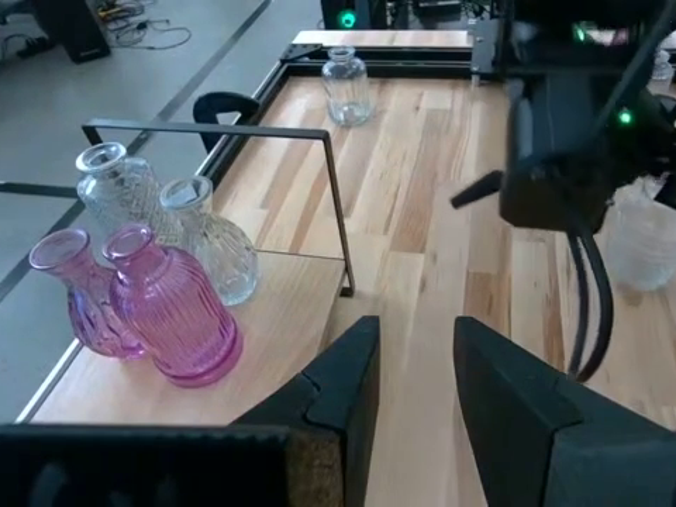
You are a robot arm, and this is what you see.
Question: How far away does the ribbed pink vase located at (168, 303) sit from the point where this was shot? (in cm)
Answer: It's roughly 29.2 cm from the lens.

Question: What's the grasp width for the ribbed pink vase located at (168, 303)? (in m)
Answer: About 0.054 m.

